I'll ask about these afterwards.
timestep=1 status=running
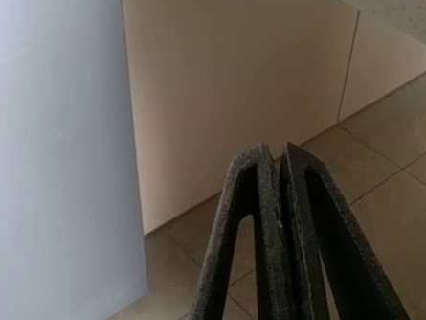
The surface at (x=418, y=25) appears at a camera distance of 534 mm.
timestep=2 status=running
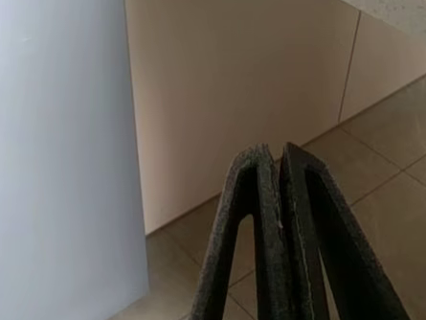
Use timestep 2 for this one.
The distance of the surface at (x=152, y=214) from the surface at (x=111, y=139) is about 351 mm.
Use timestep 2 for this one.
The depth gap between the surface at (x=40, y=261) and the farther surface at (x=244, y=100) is 259 mm.
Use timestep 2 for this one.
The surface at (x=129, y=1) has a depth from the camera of 946 mm.
